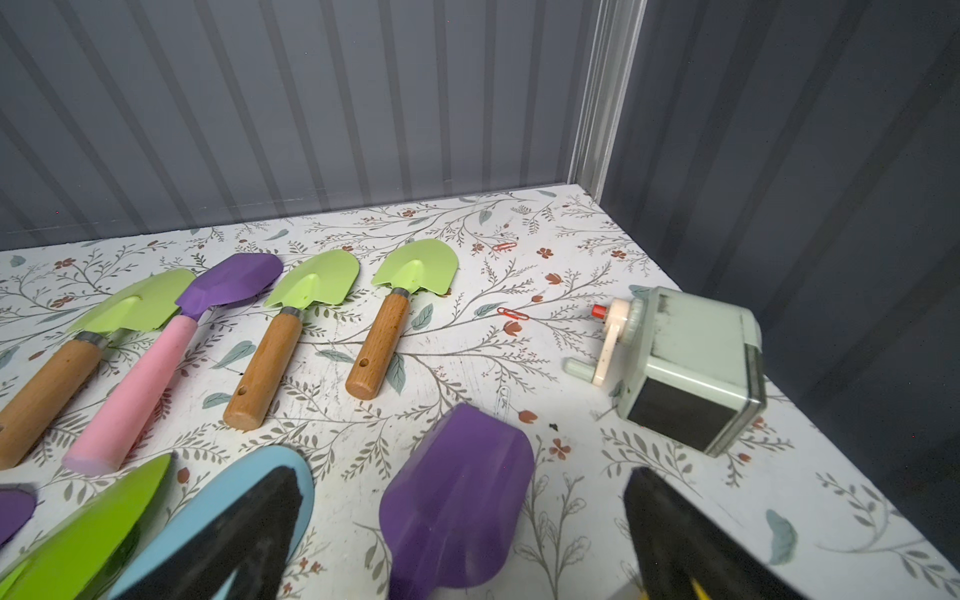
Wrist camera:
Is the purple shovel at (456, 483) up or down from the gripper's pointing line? down
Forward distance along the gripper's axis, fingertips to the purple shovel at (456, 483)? 2.0 inches
